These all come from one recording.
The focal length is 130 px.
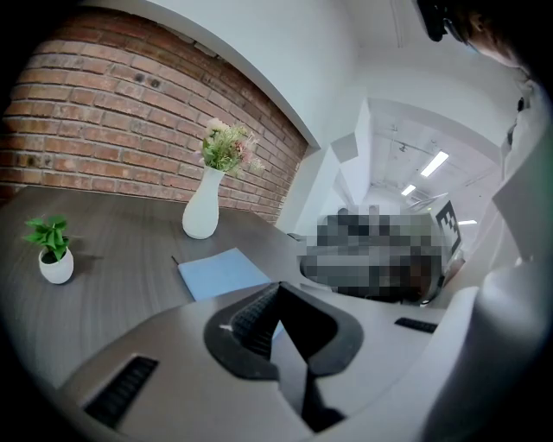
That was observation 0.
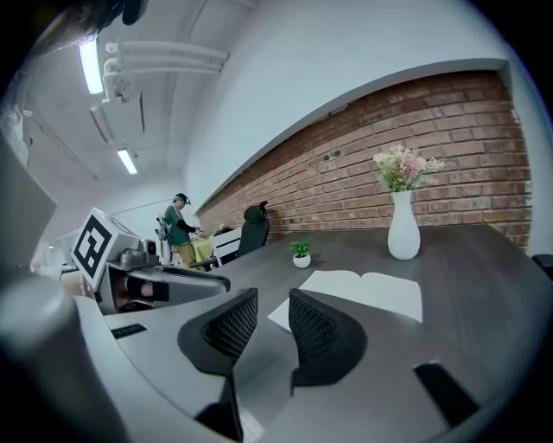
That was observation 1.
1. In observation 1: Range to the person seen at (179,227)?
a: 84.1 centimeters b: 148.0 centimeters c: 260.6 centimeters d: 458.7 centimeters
b
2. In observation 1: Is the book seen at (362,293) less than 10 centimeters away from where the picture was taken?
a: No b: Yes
a
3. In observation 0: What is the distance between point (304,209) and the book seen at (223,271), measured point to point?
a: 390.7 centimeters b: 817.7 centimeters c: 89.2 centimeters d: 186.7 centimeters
c
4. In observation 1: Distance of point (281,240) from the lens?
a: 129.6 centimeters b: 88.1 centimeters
b
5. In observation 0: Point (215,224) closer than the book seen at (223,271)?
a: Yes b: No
b
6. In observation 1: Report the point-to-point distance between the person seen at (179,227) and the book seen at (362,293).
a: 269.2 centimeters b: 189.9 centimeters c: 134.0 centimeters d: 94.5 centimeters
b
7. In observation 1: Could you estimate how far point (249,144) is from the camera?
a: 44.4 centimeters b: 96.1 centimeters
b
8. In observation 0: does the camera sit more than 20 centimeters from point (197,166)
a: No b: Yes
b
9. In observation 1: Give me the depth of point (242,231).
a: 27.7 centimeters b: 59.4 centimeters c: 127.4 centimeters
c
